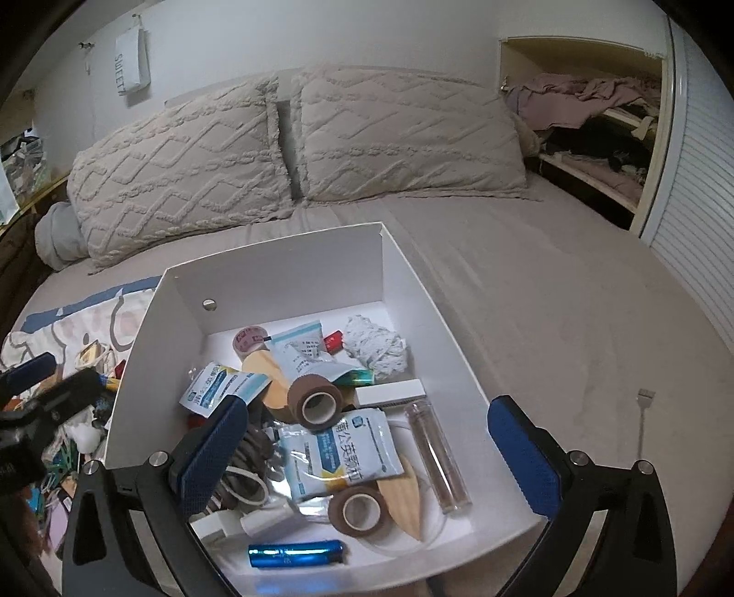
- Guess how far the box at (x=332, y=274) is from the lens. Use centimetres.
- 33.2 cm
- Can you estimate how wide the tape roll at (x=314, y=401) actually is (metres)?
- 0.048 m
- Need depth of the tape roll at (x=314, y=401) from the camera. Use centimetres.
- 21.9 cm
